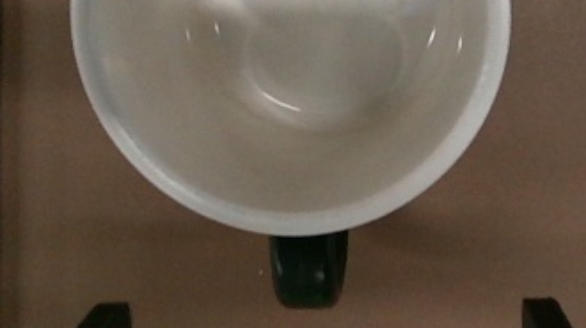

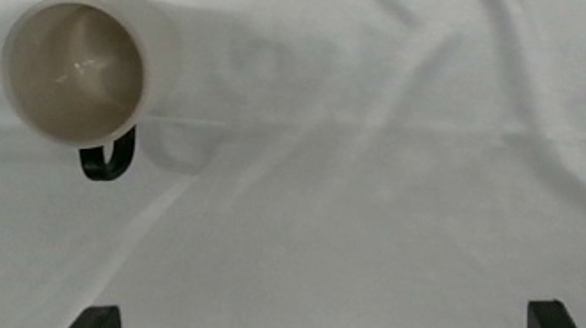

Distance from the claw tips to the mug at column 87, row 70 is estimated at 0.401 m.
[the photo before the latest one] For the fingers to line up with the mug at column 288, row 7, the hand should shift 0.017 m to the left.
